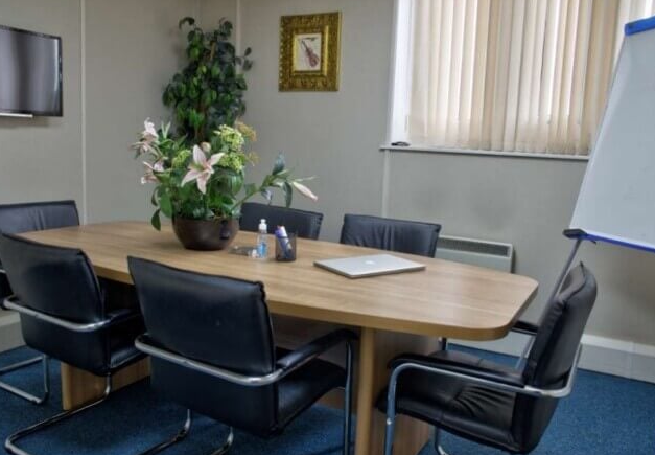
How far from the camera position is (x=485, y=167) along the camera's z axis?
12.0 feet

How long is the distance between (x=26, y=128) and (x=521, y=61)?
3033 mm

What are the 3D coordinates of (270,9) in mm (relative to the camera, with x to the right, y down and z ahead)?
(-431, -1628, 4317)

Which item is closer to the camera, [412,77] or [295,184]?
[295,184]

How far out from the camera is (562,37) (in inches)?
134

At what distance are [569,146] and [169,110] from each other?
9.52 feet

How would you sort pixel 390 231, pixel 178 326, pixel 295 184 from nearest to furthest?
pixel 178 326, pixel 295 184, pixel 390 231

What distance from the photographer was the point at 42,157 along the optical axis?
11.7ft

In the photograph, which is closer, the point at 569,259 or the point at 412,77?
the point at 569,259

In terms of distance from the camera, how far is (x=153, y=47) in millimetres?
4277

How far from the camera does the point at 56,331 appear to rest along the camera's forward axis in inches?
83.4

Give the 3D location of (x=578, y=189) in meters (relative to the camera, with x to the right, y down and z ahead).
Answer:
(1.47, -0.22, 3.40)

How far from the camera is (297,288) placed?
1.94 meters

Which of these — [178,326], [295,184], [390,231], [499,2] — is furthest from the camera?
[499,2]

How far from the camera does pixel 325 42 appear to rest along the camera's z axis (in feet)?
13.4

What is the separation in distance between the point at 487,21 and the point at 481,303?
2.38 m

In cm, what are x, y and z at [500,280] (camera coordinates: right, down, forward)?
(66, 20, 219)

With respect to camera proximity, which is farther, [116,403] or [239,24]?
[239,24]

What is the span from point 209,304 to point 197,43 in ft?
10.6

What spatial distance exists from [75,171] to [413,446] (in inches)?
110

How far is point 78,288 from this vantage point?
194cm

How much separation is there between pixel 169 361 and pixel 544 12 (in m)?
2.96

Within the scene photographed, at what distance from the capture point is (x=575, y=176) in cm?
341
